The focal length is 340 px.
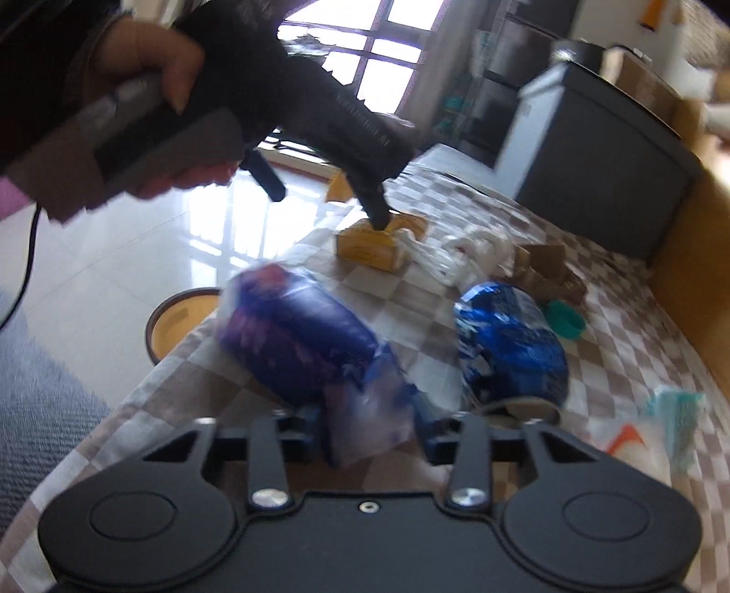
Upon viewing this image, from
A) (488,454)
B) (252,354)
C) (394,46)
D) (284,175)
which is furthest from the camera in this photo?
(284,175)

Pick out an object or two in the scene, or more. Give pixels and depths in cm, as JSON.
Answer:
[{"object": "crushed blue can", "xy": [511, 347], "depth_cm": 17.6}]

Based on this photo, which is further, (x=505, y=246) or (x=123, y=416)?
(x=505, y=246)

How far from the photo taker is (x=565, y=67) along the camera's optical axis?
0.429 m

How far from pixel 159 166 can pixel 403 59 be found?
6.945 feet

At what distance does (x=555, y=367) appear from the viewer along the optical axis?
0.169 meters

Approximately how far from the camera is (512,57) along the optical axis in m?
0.956

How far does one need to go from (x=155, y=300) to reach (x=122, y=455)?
0.975 meters

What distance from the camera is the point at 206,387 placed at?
0.515 feet

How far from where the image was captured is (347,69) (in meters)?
1.745

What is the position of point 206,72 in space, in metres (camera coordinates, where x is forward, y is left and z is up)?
(0.108, 0.074, 0.109)

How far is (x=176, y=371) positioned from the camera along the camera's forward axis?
15.9 cm

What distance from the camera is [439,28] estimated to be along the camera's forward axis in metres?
1.339

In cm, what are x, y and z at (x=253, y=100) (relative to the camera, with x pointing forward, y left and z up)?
(13.3, 5.8, 10.5)

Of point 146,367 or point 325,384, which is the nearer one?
point 325,384

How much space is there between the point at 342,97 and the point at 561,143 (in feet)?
1.908

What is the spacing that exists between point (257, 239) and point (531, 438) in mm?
1406

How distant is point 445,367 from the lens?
224 millimetres
